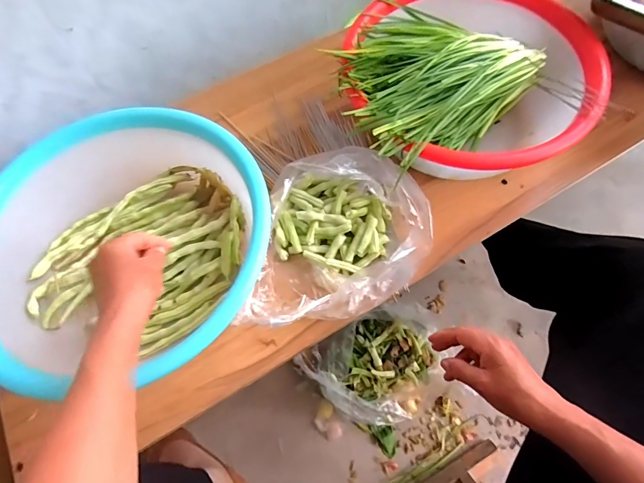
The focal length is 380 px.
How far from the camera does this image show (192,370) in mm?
495

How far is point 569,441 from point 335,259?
0.326m

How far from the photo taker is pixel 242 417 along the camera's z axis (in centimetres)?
73.6

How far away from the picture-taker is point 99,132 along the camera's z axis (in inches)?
20.30

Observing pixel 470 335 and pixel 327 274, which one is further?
pixel 327 274

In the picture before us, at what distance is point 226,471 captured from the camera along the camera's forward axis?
66.5 cm

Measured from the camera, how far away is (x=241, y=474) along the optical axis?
0.713 meters

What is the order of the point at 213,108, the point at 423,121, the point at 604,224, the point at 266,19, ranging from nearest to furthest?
the point at 423,121 → the point at 213,108 → the point at 604,224 → the point at 266,19

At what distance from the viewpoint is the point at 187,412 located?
483mm

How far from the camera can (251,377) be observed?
19.64 inches

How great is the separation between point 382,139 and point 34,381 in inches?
18.67

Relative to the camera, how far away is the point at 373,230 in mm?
521

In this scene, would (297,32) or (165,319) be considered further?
(297,32)

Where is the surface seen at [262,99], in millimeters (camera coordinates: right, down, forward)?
(-105, -256, 678)

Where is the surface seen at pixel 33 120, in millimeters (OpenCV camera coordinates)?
(-591, -249, 794)

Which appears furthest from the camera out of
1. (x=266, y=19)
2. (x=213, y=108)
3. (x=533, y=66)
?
(x=266, y=19)

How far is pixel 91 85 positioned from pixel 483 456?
105.6cm

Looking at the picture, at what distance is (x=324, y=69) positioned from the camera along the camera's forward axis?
2.277 feet

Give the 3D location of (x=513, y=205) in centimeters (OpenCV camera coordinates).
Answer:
(30.7, -5.7, 59.3)

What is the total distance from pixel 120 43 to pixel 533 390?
910 mm

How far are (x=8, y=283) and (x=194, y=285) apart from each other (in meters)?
0.218

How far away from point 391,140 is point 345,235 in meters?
0.150

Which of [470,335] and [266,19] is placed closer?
[470,335]
